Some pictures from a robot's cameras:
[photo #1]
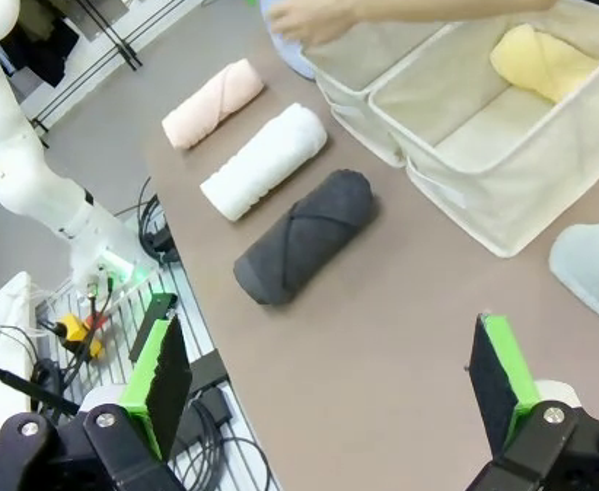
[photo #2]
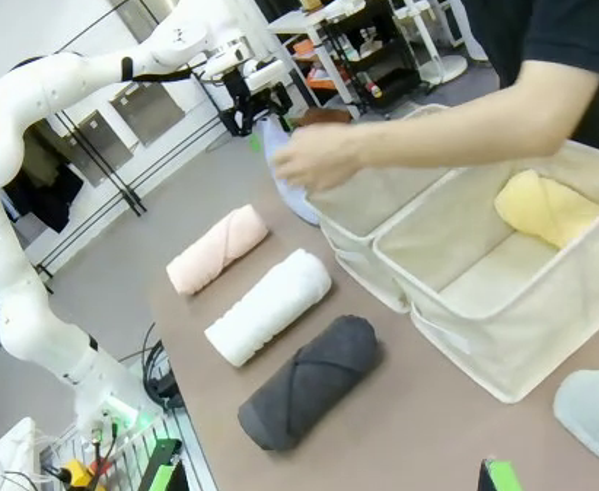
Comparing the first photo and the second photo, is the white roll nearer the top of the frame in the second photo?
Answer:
no
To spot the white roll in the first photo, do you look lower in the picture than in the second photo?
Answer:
no
